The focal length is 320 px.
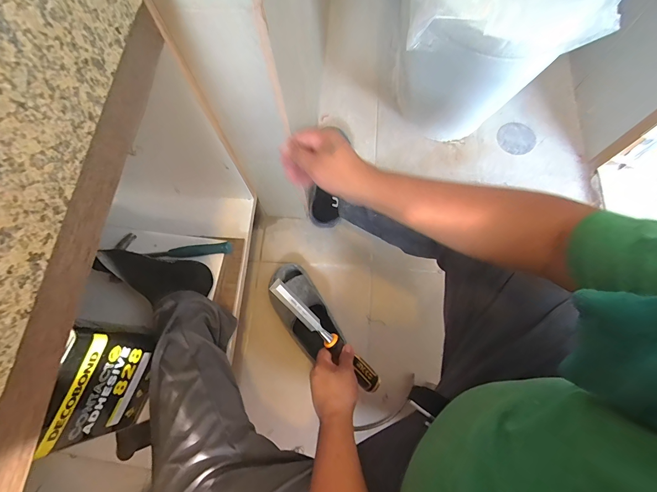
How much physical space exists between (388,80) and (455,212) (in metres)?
0.822

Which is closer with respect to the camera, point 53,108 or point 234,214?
point 53,108

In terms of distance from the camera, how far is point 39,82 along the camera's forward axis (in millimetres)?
207

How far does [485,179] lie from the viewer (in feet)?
3.196

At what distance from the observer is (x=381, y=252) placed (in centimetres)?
84.9

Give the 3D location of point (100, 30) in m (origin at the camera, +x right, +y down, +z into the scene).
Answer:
(-0.177, -0.168, 0.252)

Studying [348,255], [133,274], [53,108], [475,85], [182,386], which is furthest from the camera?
[348,255]

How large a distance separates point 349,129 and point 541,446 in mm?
888

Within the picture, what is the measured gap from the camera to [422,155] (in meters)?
0.939

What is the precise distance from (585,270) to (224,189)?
68.5 cm

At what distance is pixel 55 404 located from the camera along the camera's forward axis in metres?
0.404

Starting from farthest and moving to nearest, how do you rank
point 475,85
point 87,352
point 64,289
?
1. point 475,85
2. point 87,352
3. point 64,289

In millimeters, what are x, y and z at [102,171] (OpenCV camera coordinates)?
(-212, -70, 304)

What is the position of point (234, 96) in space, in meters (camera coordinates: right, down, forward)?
(-0.140, -0.223, 0.483)

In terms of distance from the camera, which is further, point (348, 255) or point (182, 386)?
point (348, 255)

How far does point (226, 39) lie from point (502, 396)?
52.3cm

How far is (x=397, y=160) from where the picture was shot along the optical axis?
3.110 ft

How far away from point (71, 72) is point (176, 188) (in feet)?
1.807

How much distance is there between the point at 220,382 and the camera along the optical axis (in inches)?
20.57

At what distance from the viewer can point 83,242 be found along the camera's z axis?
28.5cm

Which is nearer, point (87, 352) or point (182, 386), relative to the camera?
point (87, 352)

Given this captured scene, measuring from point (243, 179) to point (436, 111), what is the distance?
53.2 cm

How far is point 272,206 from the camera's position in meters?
0.886
